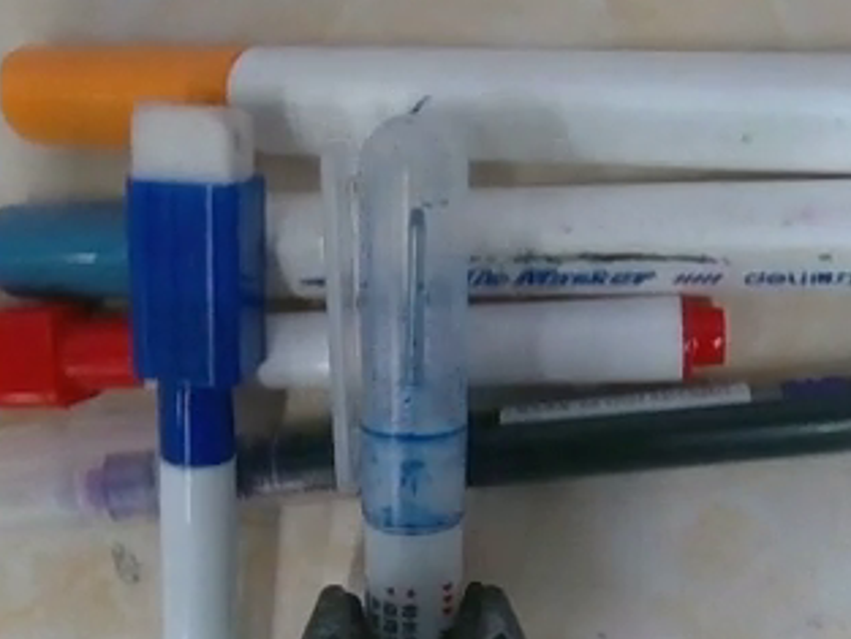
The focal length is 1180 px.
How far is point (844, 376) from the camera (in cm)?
14.2
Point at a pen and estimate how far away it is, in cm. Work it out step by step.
Pixel: (817, 115)
Opposite edges: (527, 162), (529, 51)
Apparent span = sqrt((529 - 527)^2 + (162 - 51)^2) = 111 px
True span ≈ 1.3 cm
Distance from the camera = focal length * true span / apparent span = 1180 * 1.3 / 111 = 13.8 cm
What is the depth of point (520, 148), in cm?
13.7
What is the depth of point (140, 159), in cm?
12.6
